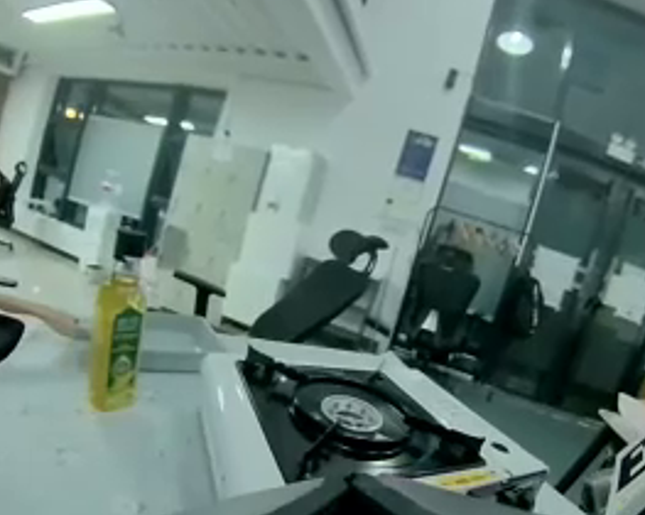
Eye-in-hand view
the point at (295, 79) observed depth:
3.61 m.
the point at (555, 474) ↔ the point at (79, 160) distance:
6.27 m.
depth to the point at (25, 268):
3.48 m.
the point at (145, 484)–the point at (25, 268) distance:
4.44 m.
